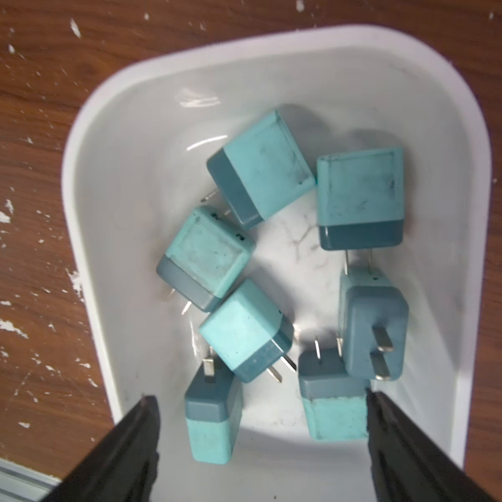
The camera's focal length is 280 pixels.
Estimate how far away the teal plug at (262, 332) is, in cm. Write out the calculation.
Real size ≈ 4.4 cm
Endpoints: (228, 366), (282, 314)
Apparent size = √((282 − 228)² + (366 − 314)²) = 75 px
Depth = focal length × real size / apparent size = 280 × 4.4 / 75 = 16.4 cm
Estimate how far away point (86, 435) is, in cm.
24.7
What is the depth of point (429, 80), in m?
0.09
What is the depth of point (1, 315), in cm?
23.2
